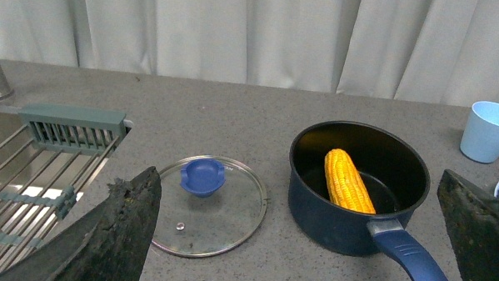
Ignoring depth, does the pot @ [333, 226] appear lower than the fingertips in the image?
yes

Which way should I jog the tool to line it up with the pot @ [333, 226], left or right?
right

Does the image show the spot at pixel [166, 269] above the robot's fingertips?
no

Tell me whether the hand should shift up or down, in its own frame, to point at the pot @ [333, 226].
down

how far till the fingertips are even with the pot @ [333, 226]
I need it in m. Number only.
0.181

